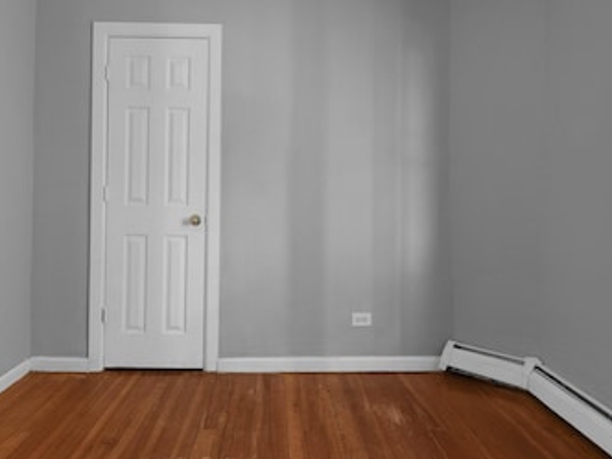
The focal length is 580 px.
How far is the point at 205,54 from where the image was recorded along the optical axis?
12.1 feet

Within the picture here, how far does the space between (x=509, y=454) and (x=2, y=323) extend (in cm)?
280

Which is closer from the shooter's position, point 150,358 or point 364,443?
point 364,443

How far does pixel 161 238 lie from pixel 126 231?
0.23 meters

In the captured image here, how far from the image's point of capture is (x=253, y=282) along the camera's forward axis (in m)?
3.83

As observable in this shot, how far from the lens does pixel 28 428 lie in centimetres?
285

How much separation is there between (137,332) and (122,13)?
6.87ft

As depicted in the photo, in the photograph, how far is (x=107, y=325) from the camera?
3776mm

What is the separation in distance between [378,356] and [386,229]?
837mm

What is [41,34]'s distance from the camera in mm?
3631

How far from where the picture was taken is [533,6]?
343cm

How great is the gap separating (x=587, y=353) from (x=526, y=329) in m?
0.59

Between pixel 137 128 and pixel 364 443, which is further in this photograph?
pixel 137 128

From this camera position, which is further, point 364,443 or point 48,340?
point 48,340

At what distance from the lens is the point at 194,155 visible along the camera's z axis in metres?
3.75

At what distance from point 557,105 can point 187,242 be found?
2.41 m

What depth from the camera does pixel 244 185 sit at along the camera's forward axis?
379 cm

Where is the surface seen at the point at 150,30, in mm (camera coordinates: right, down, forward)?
(-1027, -1311, 3659)

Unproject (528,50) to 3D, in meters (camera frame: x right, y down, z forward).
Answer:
(1.34, -1.09, 3.48)

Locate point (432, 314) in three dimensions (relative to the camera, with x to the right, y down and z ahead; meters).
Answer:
(0.83, 0.55, 3.90)

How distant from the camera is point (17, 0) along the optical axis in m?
3.37
